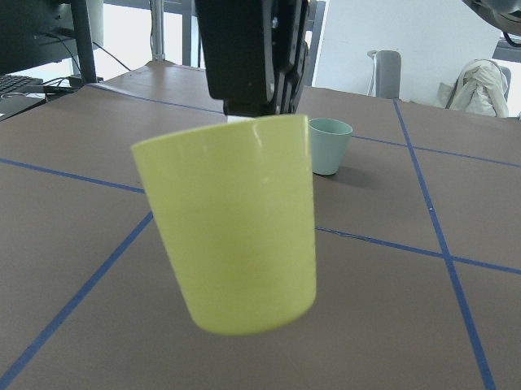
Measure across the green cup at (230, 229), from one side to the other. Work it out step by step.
Real size ≈ 6.5 cm
Edges: (163, 242), (312, 215)
Size in the image = √((312 - 163)² + (242 - 215)²) = 151 px
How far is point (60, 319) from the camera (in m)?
0.35
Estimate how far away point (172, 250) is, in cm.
16.0
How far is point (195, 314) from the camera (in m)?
0.17
